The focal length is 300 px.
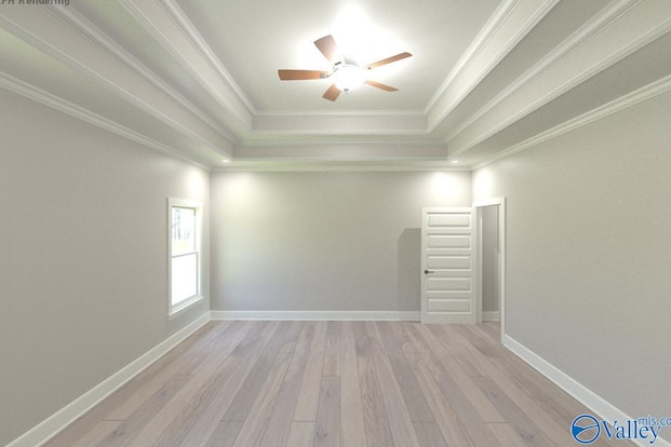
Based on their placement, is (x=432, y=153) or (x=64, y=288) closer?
(x=64, y=288)

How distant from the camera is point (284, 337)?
4.19 m

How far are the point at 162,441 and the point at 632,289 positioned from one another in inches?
144

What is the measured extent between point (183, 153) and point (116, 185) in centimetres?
115

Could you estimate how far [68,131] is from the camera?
7.82 ft

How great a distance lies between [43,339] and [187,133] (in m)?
2.07

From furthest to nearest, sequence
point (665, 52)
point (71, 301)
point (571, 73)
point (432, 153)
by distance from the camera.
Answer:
point (432, 153)
point (71, 301)
point (571, 73)
point (665, 52)

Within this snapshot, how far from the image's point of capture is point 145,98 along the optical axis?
2.45 meters

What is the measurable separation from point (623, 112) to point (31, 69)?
4.05 metres

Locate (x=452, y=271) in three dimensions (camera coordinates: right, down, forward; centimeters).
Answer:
(188, 77, 481)

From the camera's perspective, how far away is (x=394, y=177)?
4922 mm

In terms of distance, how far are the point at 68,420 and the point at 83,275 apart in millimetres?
1124

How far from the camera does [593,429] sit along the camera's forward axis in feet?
7.53

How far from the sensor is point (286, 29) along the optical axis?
2273 mm

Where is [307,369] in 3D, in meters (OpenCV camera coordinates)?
(-0.30, 1.58, 3.24)

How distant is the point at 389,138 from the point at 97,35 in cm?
320

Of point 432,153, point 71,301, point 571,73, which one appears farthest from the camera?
point 432,153

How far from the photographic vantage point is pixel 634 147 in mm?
2188

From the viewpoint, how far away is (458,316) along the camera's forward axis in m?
4.77

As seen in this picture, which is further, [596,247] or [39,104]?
[596,247]

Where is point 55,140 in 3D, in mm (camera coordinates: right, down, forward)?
(-2119, -625, 2282)

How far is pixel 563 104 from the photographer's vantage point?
7.72 feet

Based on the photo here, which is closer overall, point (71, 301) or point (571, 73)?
point (571, 73)
